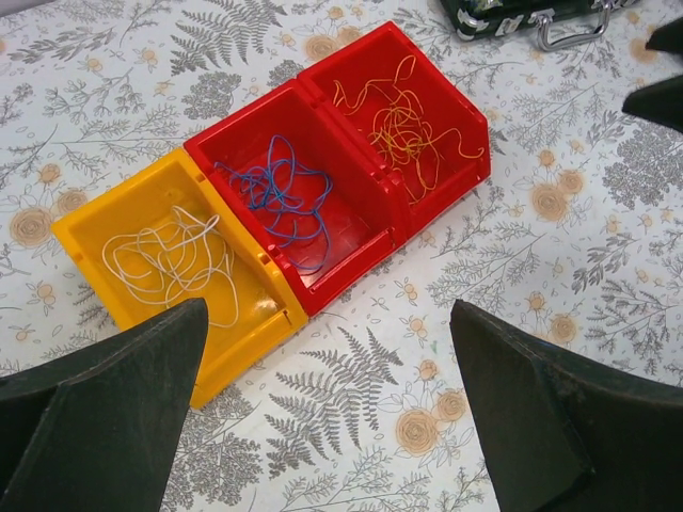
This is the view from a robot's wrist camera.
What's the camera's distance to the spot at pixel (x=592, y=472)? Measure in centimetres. 6.9 centimetres
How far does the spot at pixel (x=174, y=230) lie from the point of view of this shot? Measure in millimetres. 400 millimetres
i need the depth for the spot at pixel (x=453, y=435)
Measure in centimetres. 38.9 centimetres
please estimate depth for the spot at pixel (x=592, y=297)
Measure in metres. 0.443 metres
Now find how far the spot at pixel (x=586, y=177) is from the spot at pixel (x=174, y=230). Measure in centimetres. 45.9 centimetres
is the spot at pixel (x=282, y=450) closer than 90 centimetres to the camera yes
